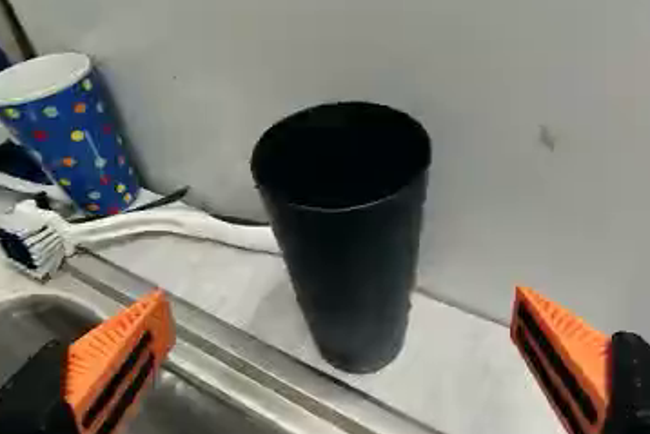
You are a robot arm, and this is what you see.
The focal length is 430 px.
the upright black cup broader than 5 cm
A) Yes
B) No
A) Yes
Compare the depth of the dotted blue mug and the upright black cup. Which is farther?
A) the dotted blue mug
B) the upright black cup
A) the dotted blue mug
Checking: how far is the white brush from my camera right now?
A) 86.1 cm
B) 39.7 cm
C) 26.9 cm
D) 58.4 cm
B) 39.7 cm
